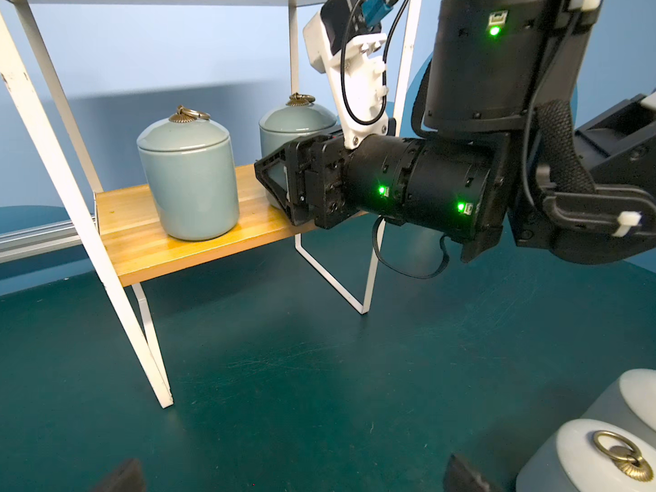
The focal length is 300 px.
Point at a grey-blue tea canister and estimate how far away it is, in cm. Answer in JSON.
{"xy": [185, 145], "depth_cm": 22.5}
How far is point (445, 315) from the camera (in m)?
0.41
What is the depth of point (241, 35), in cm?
49.0
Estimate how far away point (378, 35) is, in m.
0.21
